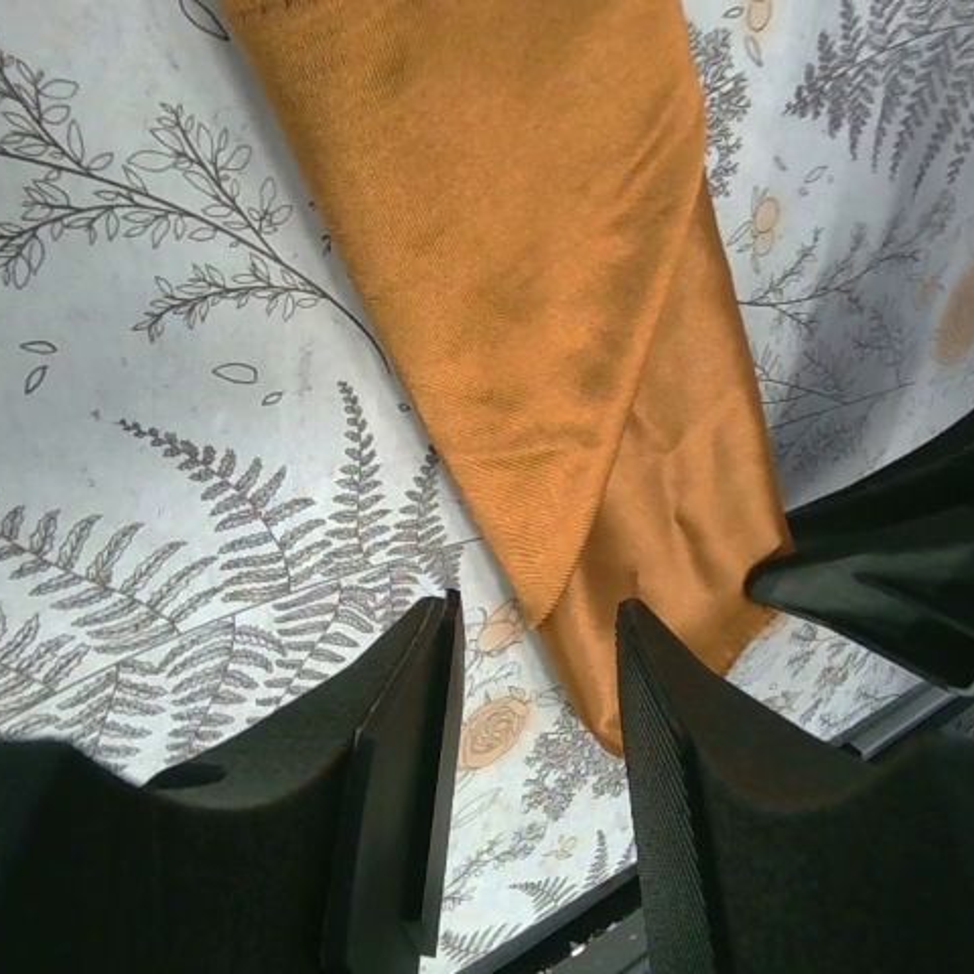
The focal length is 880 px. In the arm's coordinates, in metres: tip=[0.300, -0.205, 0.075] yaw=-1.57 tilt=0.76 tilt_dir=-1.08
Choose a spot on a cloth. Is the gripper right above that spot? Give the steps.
Cloth: at (490, 122)
Going straight down, the gripper lands at: (350, 468)
Offset right in the picture ≈ 0.032 m
Offset up in the picture ≈ 0.068 m
Picture right, in the arm's axes = (cos(yaw), sin(yaw)) = (cos(-1.57), sin(-1.57)) = (0.001, -1.000)
Picture up, in the arm's axes = (-sin(yaw), cos(yaw)) = (1.000, 0.001)
Move = offset right * picture right + offset up * picture up = 0.032 * (0.001, -1.000) + 0.068 * (1.000, 0.001) = (0.068, -0.032) m
Target = tip + move = (0.300, -0.205) + (0.068, -0.032) = (0.368, -0.237) m
Length of the move = sqrt(0.068^2 + (-0.032)^2) = 0.075 m
Lined up (within 0.02 m)? 0.075 >= 0.02, so no
